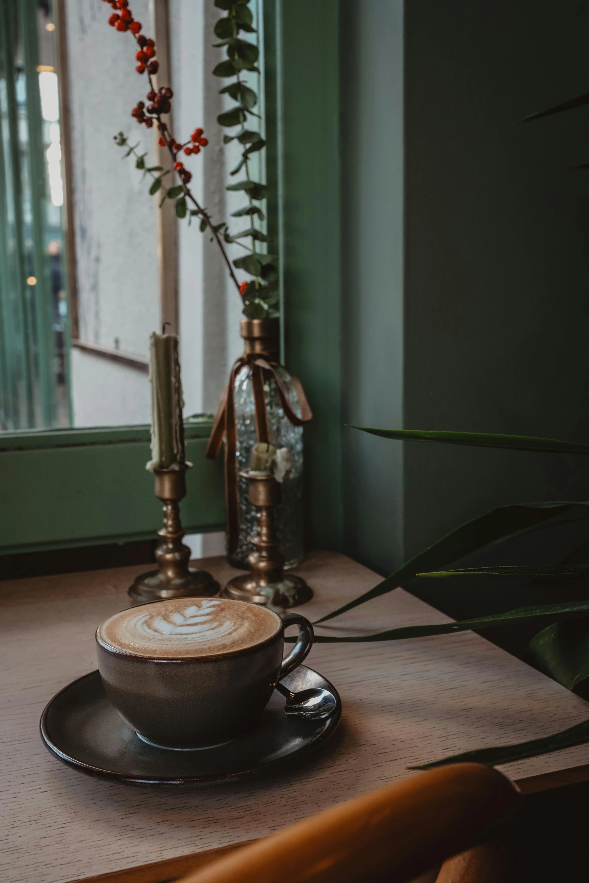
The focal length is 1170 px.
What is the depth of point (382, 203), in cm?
85.1
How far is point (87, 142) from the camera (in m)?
0.950
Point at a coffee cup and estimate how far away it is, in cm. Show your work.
Location: (195, 667)
Opposite edges: (103, 682), (310, 647)
Apparent size = √((310 - 103)² + (682 - 647)²) = 210 px
Actual size ≈ 10.8 cm
Depth = focal length · actual size / apparent size = 1170 · 10.8 / 210 = 60.2 cm
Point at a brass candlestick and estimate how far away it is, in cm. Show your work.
Location: (267, 554)
Opposite edges: (259, 475), (270, 606)
Apparent size = √((270 - 259)² + (606 - 475)²) = 131 px
Actual size ≈ 9.2 cm
Depth = focal length · actual size / apparent size = 1170 · 9.2 / 131 = 82.2 cm
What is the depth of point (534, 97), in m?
0.851
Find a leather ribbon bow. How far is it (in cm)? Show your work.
Location: (261, 423)
Opposite edges: (229, 550), (269, 356)
Apparent size = √((269 - 229)² + (550 - 356)²) = 198 px
Actual size ≈ 15.2 cm
Depth = focal length · actual size / apparent size = 1170 · 15.2 / 198 = 89.8 cm
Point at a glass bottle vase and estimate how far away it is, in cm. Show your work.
Location: (278, 437)
Opposite edges: (261, 321), (285, 566)
Apparent size = √((285 - 261)² + (566 - 321)²) = 246 px
Actual size ≈ 19.2 cm
Depth = focal length · actual size / apparent size = 1170 · 19.2 / 246 = 91.3 cm
